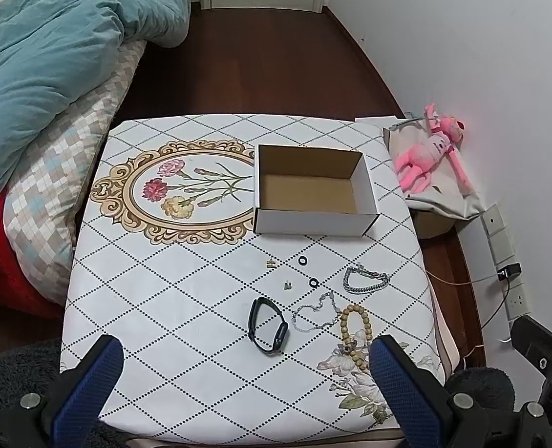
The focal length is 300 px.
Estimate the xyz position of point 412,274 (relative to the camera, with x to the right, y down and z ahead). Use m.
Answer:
(0.225, 0.079, 0.454)

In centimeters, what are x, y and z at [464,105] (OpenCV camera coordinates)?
(66.4, -42.3, 84.0)

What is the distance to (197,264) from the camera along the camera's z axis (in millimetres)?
419

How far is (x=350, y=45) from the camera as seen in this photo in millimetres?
1662

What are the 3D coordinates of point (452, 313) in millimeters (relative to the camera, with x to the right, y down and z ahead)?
(627, 293, 891)

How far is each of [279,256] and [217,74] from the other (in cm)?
125.0

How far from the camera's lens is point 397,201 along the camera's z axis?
1.715ft

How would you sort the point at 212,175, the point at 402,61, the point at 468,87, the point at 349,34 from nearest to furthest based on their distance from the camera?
the point at 212,175, the point at 468,87, the point at 402,61, the point at 349,34

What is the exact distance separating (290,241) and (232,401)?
9.73 inches

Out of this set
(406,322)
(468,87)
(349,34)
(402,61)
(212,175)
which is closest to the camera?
(406,322)

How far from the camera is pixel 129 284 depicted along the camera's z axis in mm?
389

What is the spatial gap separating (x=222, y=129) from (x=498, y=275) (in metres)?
0.821

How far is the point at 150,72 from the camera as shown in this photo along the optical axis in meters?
1.335

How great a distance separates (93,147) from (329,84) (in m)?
1.244

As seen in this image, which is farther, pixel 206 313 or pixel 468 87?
pixel 468 87

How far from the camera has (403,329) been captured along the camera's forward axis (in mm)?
409

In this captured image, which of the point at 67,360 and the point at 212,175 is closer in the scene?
the point at 67,360

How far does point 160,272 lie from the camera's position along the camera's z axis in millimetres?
406

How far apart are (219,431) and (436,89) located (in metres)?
1.262

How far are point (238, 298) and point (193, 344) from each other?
3.50 inches

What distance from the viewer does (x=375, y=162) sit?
0.563 meters

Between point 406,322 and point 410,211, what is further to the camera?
point 410,211

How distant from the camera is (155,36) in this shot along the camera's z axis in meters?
0.821
